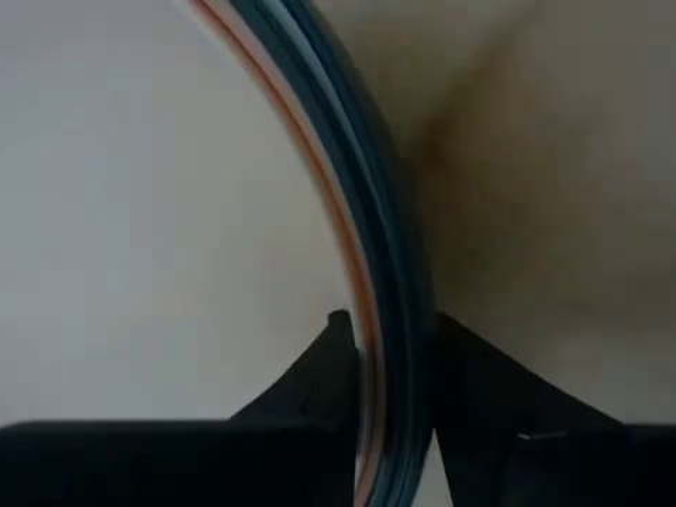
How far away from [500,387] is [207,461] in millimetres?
48

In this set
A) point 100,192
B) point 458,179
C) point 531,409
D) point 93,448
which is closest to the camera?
point 93,448

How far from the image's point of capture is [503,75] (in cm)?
10.0

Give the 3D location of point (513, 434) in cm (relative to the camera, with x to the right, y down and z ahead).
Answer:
(2.2, 2.3, 5.6)

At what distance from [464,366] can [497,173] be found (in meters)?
0.052

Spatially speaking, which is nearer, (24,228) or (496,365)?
(496,365)

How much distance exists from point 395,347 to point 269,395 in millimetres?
27

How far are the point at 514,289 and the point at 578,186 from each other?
2.9cm

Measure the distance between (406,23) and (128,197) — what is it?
3.62 inches

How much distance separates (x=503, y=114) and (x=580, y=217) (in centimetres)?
2.9

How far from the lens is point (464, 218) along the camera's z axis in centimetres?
11.5

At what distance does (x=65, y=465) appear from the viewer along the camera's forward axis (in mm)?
35

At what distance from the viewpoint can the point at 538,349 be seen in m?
0.110

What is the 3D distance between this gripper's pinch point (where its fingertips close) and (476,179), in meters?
0.043

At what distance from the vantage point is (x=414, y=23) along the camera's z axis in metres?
0.110

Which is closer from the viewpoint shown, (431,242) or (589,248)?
(589,248)

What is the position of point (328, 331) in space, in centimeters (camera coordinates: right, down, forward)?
(-0.2, 1.6, 9.3)

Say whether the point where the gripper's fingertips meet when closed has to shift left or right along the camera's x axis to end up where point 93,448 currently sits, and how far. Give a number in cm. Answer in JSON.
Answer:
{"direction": "left", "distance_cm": 3.3}

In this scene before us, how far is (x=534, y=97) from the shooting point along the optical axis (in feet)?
0.317

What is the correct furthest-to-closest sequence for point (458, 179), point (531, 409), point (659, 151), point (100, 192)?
point (100, 192) → point (458, 179) → point (659, 151) → point (531, 409)

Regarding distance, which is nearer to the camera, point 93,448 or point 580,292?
point 93,448

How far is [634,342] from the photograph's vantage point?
0.312 feet

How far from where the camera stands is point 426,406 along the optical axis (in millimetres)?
88

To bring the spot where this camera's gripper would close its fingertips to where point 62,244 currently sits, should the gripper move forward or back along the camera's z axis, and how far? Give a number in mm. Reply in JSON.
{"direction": "forward", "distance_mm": 42}

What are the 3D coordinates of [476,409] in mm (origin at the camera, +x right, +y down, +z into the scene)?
(21, 24, 68)

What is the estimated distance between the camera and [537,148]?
0.325 ft

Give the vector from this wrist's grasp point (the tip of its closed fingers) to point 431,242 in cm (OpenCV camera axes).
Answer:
(1.0, -2.3, 1.4)
